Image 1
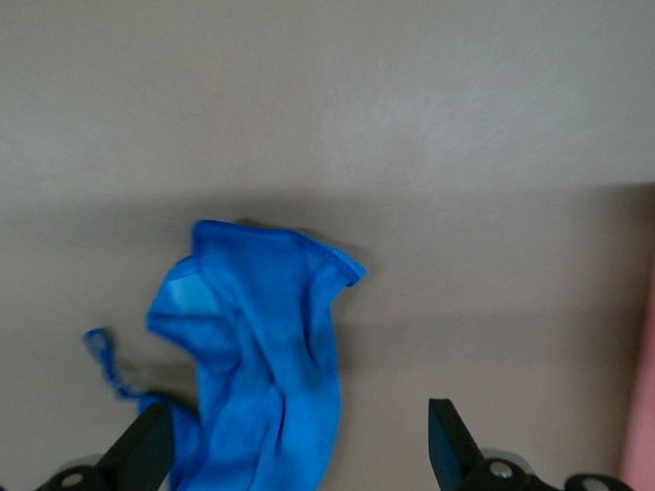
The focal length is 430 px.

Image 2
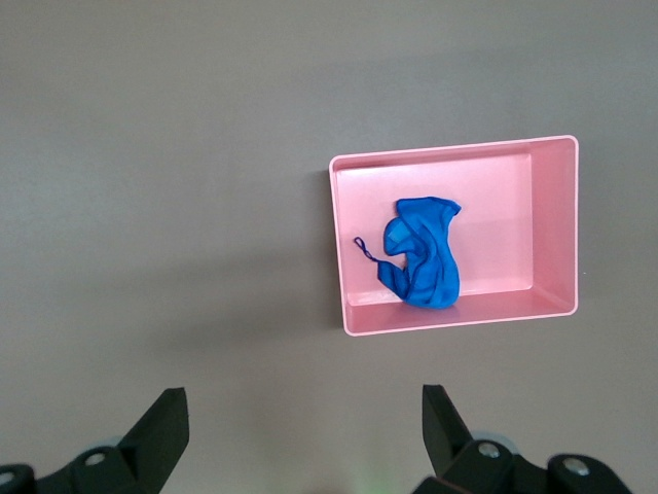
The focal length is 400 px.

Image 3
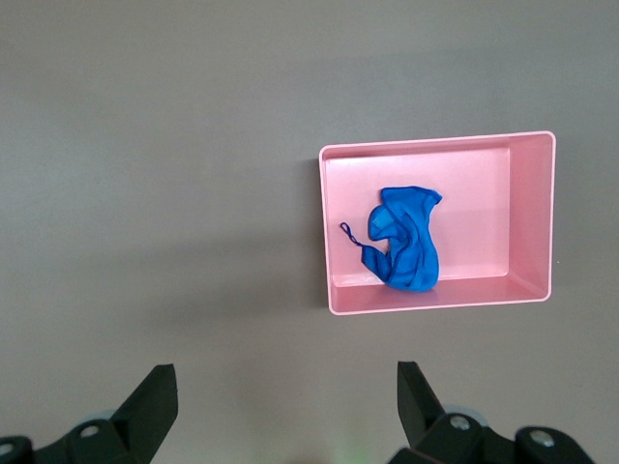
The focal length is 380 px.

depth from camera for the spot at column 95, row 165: about 61.5 cm
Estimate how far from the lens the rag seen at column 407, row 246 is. about 59.5 cm
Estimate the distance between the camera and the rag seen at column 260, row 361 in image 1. about 26.1 cm
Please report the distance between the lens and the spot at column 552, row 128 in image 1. about 24.6 cm
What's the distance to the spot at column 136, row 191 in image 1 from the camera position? about 26.7 cm
